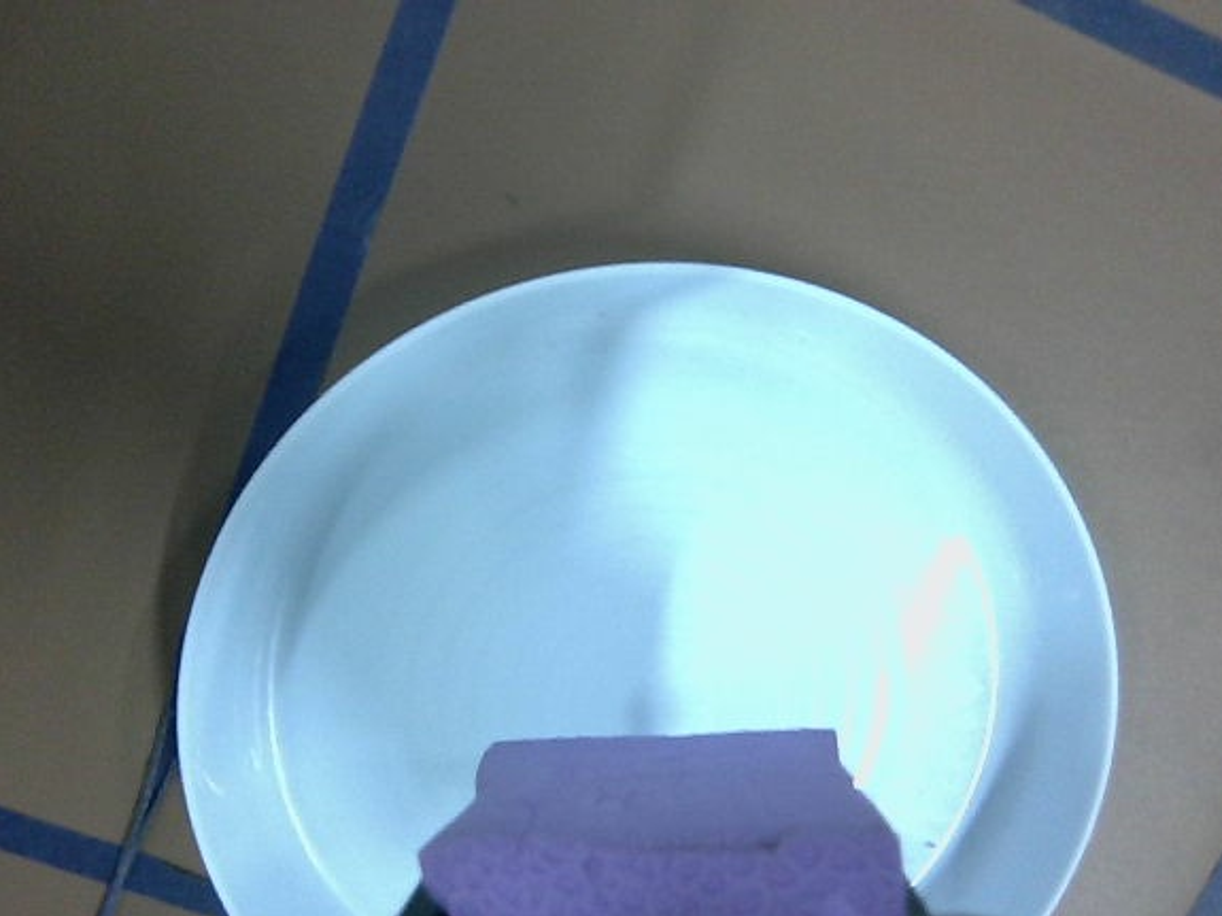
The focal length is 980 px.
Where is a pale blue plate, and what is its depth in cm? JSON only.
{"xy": [638, 553], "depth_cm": 21.7}
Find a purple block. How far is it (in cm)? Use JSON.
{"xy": [659, 895], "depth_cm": 12.0}
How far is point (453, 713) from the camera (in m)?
0.222
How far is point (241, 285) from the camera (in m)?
0.204
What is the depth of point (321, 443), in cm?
20.3
